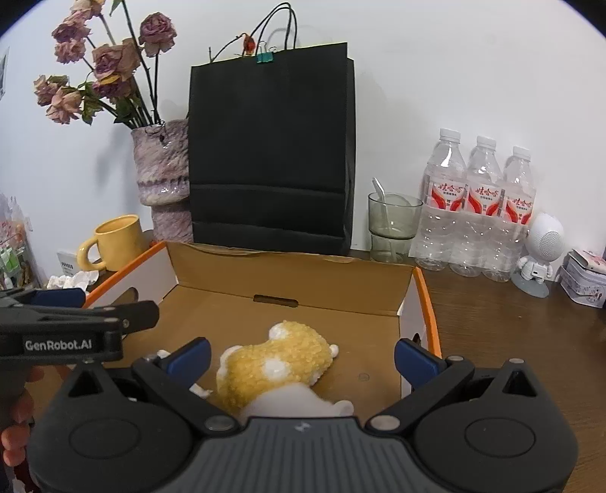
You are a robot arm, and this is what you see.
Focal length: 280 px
If you measured from the camera, would the point at [499, 292] or the point at [298, 331] be closer?
The point at [298, 331].
What distance is there between the point at [519, 238] and the point at [504, 118], in millimetres? No need to be exact.
200 millimeters.
How far into the scene is the point at [504, 118], counting from the camera, in millimetres? No need to be exact.
317 millimeters.
The point at [519, 238] or the point at [168, 229]: which one is farther away from the camera?
The point at [168, 229].
